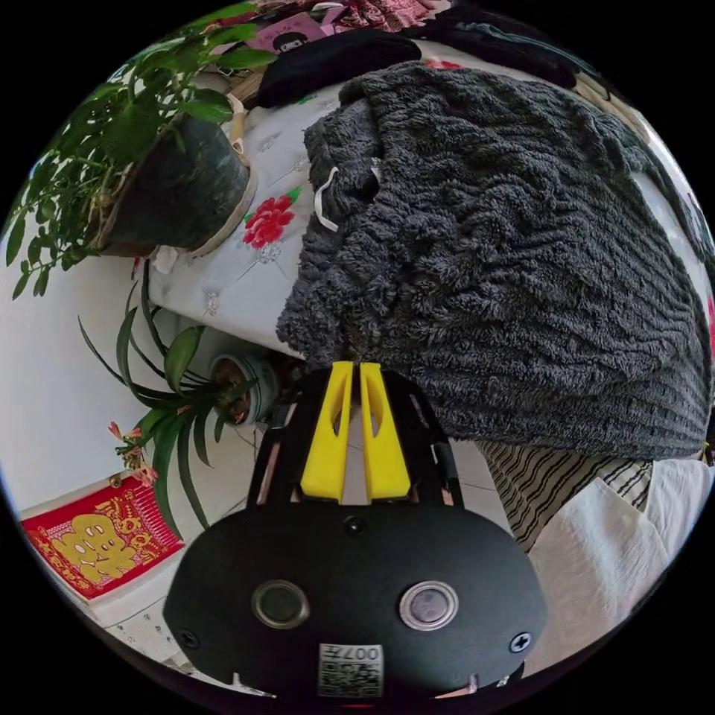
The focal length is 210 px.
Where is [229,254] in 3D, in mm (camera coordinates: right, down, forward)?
(-158, -133, 202)

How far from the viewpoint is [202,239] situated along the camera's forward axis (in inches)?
7.01

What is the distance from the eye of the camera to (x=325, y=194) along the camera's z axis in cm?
12.9

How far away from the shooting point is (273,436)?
75 mm

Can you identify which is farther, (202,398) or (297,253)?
(202,398)

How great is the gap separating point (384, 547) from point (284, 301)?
0.194 meters

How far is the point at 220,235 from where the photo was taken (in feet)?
0.621

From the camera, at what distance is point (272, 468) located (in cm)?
6.4

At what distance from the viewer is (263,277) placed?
18.8cm

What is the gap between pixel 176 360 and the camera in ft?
0.918

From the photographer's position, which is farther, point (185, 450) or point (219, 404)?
point (219, 404)

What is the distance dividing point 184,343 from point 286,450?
33.7 cm

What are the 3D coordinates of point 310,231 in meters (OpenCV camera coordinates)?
(-0.041, -0.108, 0.147)

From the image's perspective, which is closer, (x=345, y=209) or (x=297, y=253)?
(x=345, y=209)

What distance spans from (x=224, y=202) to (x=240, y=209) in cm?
2.6

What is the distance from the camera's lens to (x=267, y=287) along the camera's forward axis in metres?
0.188

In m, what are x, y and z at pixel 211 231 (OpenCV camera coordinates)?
(-0.174, -0.155, 0.175)

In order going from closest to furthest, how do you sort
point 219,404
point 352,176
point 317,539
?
point 317,539 < point 352,176 < point 219,404

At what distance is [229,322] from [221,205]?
138mm

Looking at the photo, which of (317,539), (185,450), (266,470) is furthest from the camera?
(185,450)

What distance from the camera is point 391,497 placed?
2.35 inches

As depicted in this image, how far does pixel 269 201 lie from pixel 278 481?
27.2 centimetres

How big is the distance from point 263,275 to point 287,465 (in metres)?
0.190
